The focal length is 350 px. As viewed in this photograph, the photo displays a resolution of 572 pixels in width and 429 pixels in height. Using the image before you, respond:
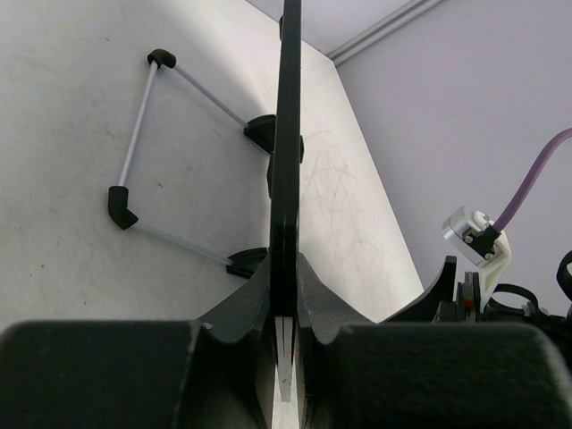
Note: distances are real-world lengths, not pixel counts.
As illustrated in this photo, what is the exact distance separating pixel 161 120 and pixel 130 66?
44mm

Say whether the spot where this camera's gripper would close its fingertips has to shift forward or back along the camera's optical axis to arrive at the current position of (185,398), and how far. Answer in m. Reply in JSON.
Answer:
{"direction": "back", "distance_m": 0.113}

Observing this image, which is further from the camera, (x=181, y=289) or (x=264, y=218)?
(x=264, y=218)

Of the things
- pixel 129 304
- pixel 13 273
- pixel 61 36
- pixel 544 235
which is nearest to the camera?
pixel 13 273

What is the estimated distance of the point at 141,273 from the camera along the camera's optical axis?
8.21 inches

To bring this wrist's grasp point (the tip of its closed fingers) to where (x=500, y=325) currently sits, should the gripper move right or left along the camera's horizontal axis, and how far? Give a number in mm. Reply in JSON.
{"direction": "right", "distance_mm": 22}

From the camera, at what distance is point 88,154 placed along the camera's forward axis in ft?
0.68

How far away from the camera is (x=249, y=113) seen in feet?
1.26

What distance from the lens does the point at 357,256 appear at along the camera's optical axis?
19.43 inches

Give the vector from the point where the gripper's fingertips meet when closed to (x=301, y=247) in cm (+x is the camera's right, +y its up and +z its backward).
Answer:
(1.6, -1.2, -22.5)

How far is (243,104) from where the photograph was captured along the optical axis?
380 mm

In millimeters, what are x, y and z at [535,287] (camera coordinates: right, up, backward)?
(494, -134, -691)

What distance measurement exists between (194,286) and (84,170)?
0.323 feet

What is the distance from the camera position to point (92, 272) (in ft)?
0.61

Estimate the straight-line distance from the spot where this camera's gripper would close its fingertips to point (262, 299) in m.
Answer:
0.06

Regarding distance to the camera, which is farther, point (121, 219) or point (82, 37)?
point (82, 37)

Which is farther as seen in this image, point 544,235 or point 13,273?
point 544,235

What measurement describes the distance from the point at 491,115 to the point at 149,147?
68.3 cm

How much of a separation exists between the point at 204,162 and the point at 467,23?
0.67 meters

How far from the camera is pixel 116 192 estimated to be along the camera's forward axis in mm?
207

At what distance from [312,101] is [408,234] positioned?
39.4 centimetres

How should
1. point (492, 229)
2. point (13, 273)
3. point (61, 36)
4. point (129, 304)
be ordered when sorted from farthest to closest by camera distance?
point (492, 229) → point (61, 36) → point (129, 304) → point (13, 273)

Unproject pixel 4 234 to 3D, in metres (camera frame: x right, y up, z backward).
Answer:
(-0.129, -0.007, -0.158)

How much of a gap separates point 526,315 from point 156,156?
310 millimetres

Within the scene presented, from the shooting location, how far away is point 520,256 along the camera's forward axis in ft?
2.29

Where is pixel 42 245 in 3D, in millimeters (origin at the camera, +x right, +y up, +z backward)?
(-120, -12, -170)

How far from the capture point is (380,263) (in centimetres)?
56.6
